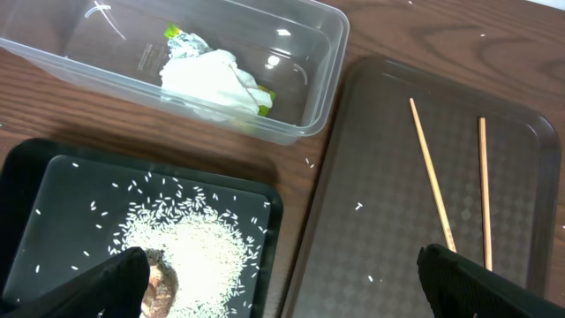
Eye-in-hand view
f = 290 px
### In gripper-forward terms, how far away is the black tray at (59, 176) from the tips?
Approx. 19.9 centimetres.

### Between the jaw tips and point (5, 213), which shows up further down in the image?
The jaw tips.

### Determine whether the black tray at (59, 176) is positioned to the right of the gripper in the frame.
no

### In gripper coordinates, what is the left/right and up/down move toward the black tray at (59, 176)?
Left: 24.6 centimetres, down: 8.1 centimetres.

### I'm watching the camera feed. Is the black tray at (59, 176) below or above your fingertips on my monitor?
Above.

